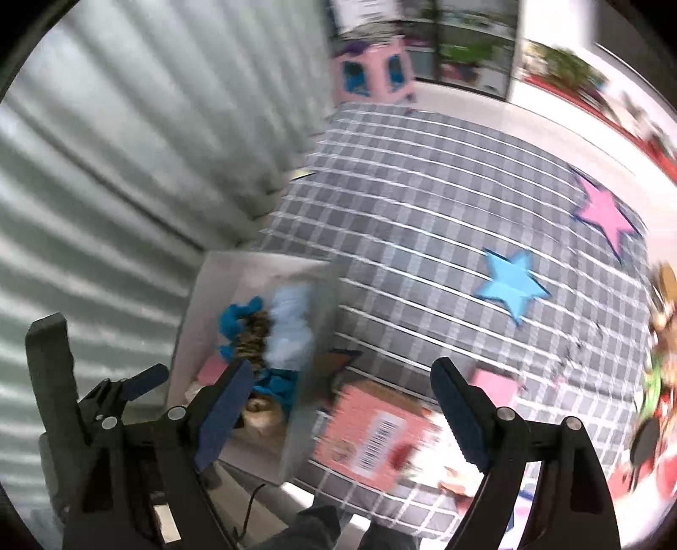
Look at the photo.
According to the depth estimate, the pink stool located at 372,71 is 923 mm from the camera.
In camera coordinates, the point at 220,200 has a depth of 876 mm.
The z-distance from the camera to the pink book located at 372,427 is 192 mm.
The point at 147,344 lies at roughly 763 mm from the camera.
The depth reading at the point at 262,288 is 417 mm.
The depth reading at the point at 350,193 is 440 mm.
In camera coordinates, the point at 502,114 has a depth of 1063 mm.
